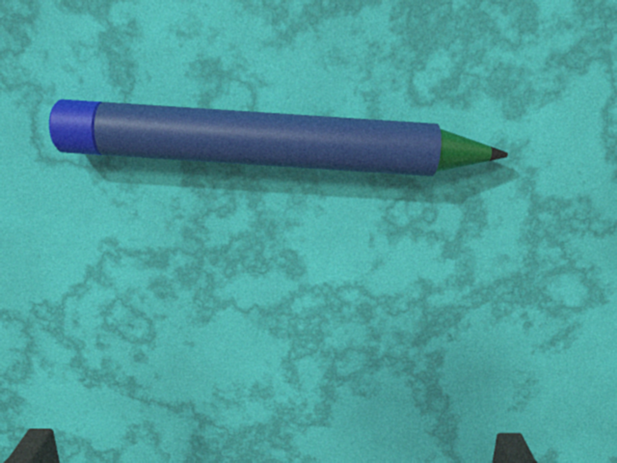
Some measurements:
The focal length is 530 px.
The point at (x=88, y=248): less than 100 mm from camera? no
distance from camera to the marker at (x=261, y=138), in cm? 16.5 cm from the camera.
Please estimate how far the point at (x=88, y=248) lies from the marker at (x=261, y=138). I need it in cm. The distance is about 8.3 cm.
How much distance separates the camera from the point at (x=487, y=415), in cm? Around 22.1 cm.
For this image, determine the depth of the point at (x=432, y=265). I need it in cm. Depth: 19.8 cm.
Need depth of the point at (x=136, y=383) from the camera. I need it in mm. 218 mm or so.
